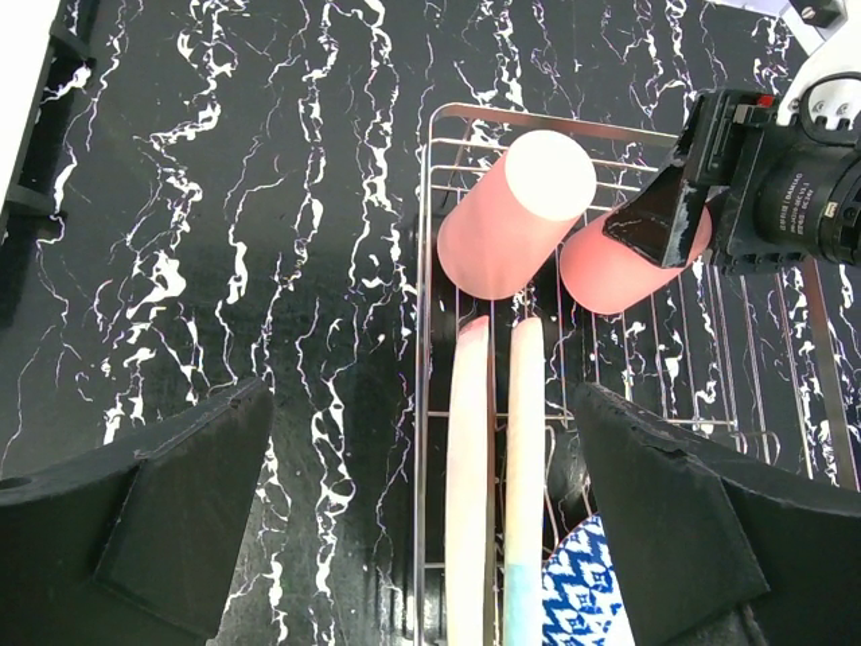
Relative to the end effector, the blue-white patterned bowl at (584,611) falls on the right.
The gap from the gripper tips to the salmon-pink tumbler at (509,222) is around 20.6 centimetres.
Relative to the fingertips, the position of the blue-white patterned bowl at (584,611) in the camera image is lower.
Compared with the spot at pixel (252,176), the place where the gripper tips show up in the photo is lower.
